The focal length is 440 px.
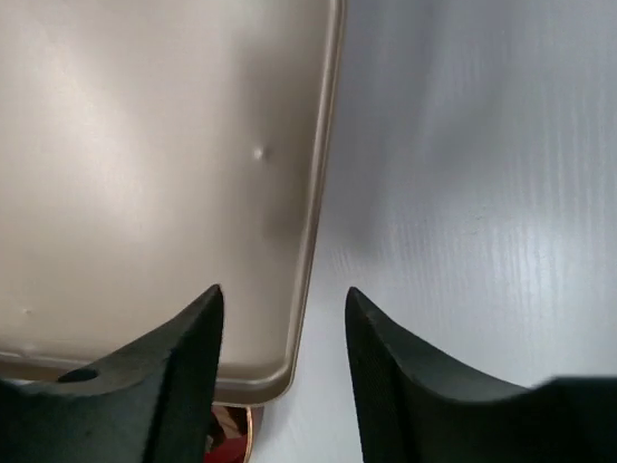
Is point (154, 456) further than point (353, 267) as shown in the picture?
No

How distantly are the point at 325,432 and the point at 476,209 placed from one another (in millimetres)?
196

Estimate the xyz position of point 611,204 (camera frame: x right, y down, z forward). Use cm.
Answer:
(11.3, -1.0, 16.6)

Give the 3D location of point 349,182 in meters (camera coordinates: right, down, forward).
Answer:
(0.021, -0.025, 0.221)

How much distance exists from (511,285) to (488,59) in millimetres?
96

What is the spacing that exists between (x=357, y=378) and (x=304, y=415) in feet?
0.663

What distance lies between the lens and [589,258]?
17.6 centimetres

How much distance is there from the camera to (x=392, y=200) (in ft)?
0.696

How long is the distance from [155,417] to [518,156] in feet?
0.533

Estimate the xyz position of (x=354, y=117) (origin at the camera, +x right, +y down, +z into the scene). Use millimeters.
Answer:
(21, -53, 207)

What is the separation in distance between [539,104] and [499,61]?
22 millimetres

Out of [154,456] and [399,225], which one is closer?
[154,456]

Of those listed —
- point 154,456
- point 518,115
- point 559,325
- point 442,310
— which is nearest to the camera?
point 154,456

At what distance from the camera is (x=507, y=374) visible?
213 mm

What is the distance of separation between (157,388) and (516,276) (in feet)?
0.546

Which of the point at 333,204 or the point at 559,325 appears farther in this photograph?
the point at 333,204

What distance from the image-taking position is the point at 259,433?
344mm

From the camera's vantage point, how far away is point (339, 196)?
0.227 meters

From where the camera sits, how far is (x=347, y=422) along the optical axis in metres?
0.286

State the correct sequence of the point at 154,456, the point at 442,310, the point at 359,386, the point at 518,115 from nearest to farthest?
the point at 154,456, the point at 359,386, the point at 518,115, the point at 442,310

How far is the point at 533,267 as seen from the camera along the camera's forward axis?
0.188 m

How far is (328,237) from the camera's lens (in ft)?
0.785

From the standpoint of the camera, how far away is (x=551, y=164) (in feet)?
0.563
